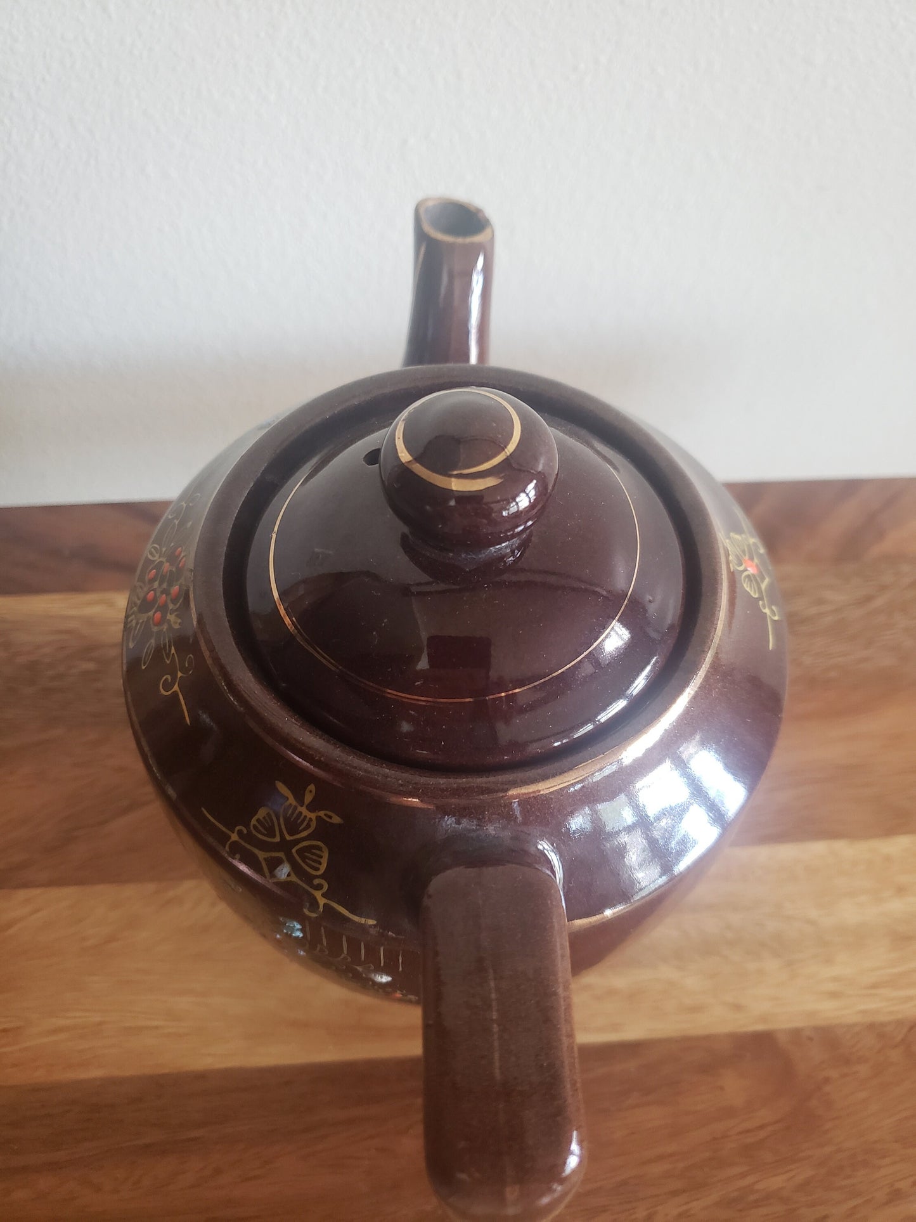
Q: Estimate how far from the lens the teapot spout at (449, 285) is.
A: It's roughly 0.284 meters from the lens.
Q: Any idea how wide the lid knob at (468, 467) is?
A: I'd put it at 0.033 meters.
Q: need width of the teapot spout at (449, 285)
A: 0.019 meters
Q: Depth estimate for the lid knob at (468, 467), please.
A: 0.211 meters or so.
